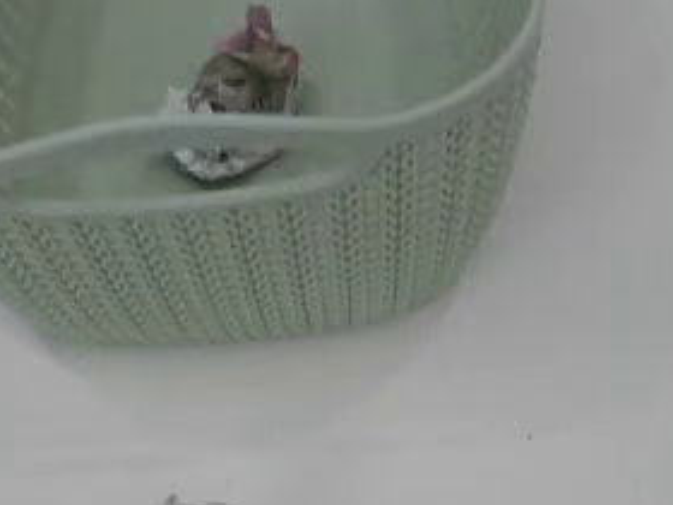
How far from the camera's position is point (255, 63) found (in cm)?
31.7

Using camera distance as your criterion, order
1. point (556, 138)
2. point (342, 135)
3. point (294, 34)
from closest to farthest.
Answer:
point (342, 135), point (556, 138), point (294, 34)

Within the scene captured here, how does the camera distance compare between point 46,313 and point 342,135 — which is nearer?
point 342,135

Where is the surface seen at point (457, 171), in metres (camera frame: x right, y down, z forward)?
(0.024, -0.016, 0.241)

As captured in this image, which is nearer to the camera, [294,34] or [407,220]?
[407,220]

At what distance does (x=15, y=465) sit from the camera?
11.26 inches

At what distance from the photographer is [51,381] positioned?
0.300m

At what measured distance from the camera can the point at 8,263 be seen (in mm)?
253

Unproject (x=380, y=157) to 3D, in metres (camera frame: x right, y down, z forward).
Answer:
(0.008, -0.018, 0.226)

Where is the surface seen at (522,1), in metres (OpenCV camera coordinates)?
(0.037, -0.050, 0.250)

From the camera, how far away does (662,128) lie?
33.0cm

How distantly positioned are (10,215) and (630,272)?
0.507ft

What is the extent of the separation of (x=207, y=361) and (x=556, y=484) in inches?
3.51

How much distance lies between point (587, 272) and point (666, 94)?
6.2 centimetres

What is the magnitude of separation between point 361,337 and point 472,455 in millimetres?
42

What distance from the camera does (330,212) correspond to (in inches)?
9.46

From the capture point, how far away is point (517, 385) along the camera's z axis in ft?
0.944

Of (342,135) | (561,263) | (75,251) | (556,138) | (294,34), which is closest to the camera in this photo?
(342,135)

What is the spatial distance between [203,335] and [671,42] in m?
0.158

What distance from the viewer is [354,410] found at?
0.287 meters

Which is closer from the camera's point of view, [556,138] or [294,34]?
[556,138]

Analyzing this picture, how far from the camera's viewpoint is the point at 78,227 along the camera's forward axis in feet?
0.781

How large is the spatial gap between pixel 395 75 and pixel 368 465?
124mm
